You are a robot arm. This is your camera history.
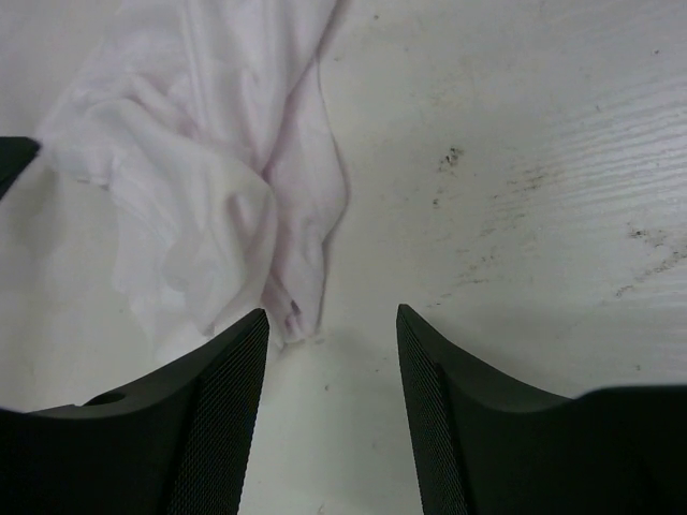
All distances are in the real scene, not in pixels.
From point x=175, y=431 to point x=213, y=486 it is 2.7 cm.
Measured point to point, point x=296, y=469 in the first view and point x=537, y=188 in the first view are 17.0 cm apart.
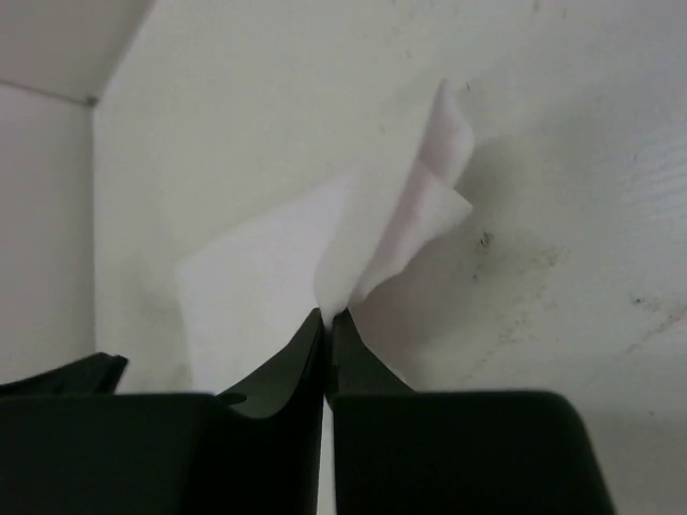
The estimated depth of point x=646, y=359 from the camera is 15.6 cm.
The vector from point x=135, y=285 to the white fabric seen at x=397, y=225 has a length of 47.5 cm.
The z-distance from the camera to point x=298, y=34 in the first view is 20.7 cm.
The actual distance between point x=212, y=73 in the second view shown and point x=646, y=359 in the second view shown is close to 42.6 cm.
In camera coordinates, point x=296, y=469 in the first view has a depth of 21.0 cm.
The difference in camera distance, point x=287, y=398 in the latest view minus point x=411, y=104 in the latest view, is -16.6 cm.
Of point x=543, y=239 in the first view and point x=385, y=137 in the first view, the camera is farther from point x=385, y=137 in the first view.
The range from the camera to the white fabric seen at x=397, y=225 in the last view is 21.0 cm.
